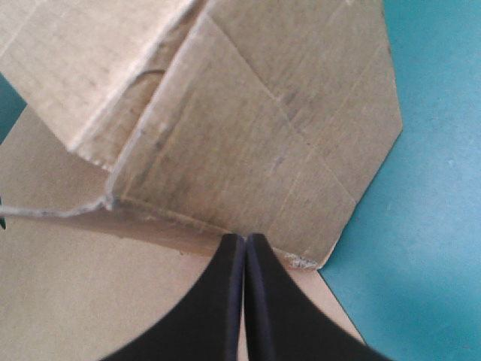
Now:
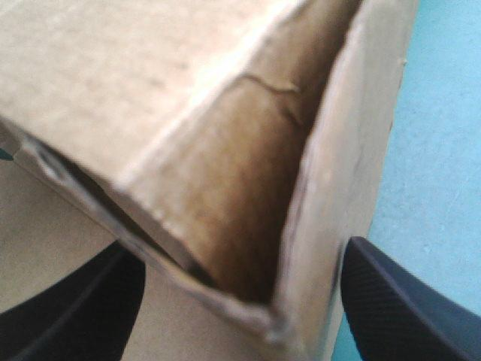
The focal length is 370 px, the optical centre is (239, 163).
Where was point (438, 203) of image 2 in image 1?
[468, 124]
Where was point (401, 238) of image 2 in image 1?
[423, 158]
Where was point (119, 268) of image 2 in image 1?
on the gripper
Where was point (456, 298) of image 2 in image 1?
[467, 214]
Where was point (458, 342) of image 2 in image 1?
on the gripper
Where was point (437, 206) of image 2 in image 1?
[466, 127]
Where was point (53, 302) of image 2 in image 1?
on the gripper
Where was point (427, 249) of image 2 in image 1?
[447, 169]
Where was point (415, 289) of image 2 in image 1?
on the gripper
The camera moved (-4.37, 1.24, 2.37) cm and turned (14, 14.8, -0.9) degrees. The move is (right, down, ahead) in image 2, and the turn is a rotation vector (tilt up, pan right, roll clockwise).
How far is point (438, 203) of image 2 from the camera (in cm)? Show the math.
Same point in image 1: (468, 124)
Lens distortion: small
Corrected for the turn = (468, 124) rotated by (-14, -14.8, 0.9) degrees = (352, 217)
Shift in x = 352 − 438 = -86 px
Pixels from centre = 352 − 239 = 113 px
Depth = (focal length × move right − pixels from centre × move ahead) ÷ shift = (370 × (-4.37) − 113 × 2.37) ÷ (-86) = (-1616.9 − 267.81) ÷ (-86) = -1884.71 ÷ (-86) = 21.9 cm
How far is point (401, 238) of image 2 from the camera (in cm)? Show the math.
Same point in image 1: (423, 158)
Lens distortion: small
Corrected for the turn = (423, 158) rotated by (-14, -14.8, 0.9) degrees = (317, 249)
Shift in x = 317 − 401 = -84 px
Pixels from centre = 317 − 239 = 78 px
Depth = (focal length × move right − pixels from centre × move ahead) ÷ shift = (370 × (-4.37) − 78 × 2.37) ÷ (-84) = (-1616.9 − 184.86) ÷ (-84) = -1801.76 ÷ (-84) = 21.4 cm
